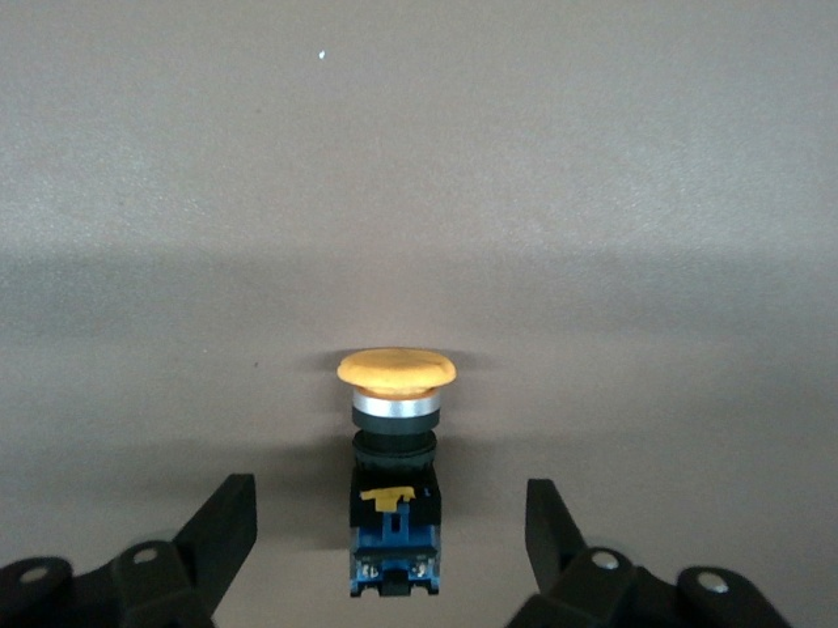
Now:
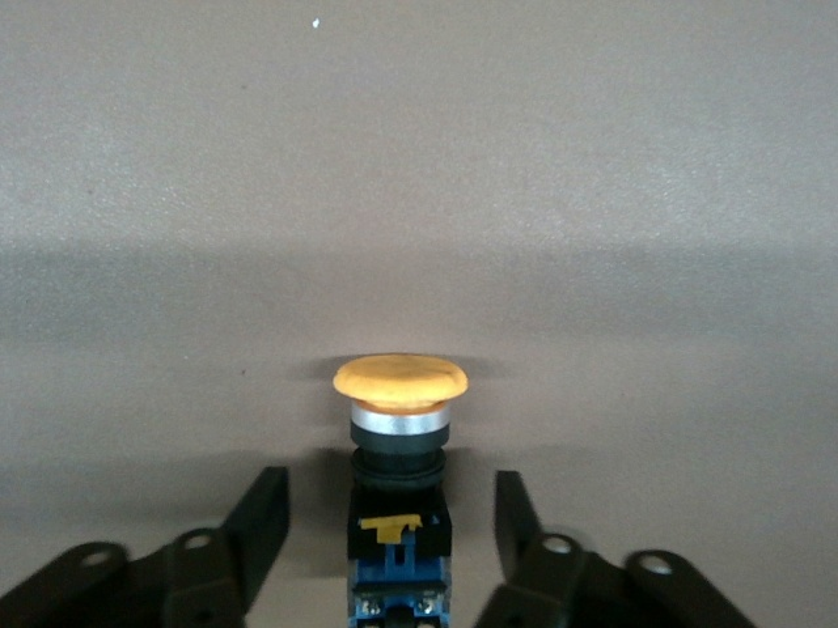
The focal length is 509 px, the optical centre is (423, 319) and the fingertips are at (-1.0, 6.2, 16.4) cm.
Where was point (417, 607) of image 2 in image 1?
[410, 571]
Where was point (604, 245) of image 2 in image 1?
[579, 251]
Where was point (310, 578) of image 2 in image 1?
[315, 551]
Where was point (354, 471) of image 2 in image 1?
[355, 451]
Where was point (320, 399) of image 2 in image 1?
[325, 388]
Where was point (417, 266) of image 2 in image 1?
[411, 269]
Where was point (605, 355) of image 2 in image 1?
[581, 349]
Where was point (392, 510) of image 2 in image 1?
[389, 483]
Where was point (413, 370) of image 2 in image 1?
[407, 361]
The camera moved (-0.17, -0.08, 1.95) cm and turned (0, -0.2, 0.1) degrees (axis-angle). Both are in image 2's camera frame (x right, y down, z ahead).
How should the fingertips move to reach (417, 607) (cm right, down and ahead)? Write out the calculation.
Same point in image 1: (410, 571)
Lens distortion: small
Corrected for the turn = (410, 571) rotated by (0, 0.2, -0.1) degrees = (412, 571)
Disparity in y = 571 - 607 = -36 px
Pixels from centre = 571 - 319 = 252 px
Depth = (focal length * move down - pixels from centre * move ahead) / disparity = (509 * (-0.08) - 252 * 1.95) / (-36) = (-40.72 - 491.4) / (-36) = -532.12 / (-36) = 14.8 cm
Right of the camera = (x - centre x) * depth / focal length = (417 - 423) * 14.8 / 509 = -0.2 cm
Down from the camera = (y - centre y) * depth / focal length = (607 - 319) * 14.8 / 509 = 8.4 cm
From the fingertips = (right, down, depth) - fingertips = (-0.2, 8.4, 14.8) - (-1.0, 6.2, 16.4) = (0.8, 2.2, -1.6) cm
If I closed now, would that point be between the fingertips? no
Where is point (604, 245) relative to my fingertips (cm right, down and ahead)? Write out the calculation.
Same point in image 1: (579, 251)
Lens distortion: small
Corrected for the turn = (579, 251) rotated by (0, 0.2, -0.1) degrees = (581, 251)
Disparity in x = 581 - 604 = -23 px
Pixels from centre = 581 - 423 = 158 px
Depth = (focal length * move right - pixels from centre * move ahead) / disparity = (509 * (-0.17) - 158 * 1.95) / (-23) = (-86.53 - 308.1) / (-23) = -394.63 / (-23) = 17.2 cm
Right of the camera = (x - centre x) * depth / focal length = (604 - 423) * 17.2 / 509 = 6.1 cm
Down from the camera = (y - centre y) * depth / focal length = (245 - 319) * 17.2 / 509 = -2.5 cm
From the fingertips = (right, down, depth) - fingertips = (6.1, -2.5, 17.2) - (-1.0, 6.2, 16.4) = (7.1, -8.7, 0.8) cm
If I closed now, would that point be between the fingertips? no
